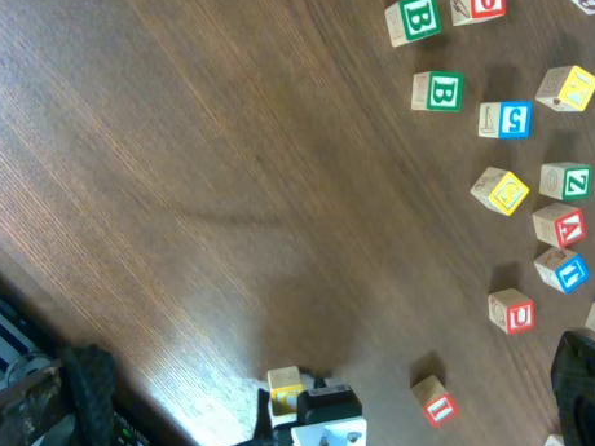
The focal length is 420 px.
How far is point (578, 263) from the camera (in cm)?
40.6
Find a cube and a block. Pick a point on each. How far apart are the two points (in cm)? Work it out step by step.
Cube: at (413, 17), depth: about 31.9 cm
Block: at (498, 190), depth: about 37.0 cm
Difference in the image plane: about 15.5 cm
Depth difference = 37.0 - 31.9 = 5.1 cm
Total distance = sqrt(difference in the image plane^2 + depth difference^2) = sqrt(15.5^2 + 5.1^2) = 16.3 cm
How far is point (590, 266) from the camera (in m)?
0.449
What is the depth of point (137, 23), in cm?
30.8
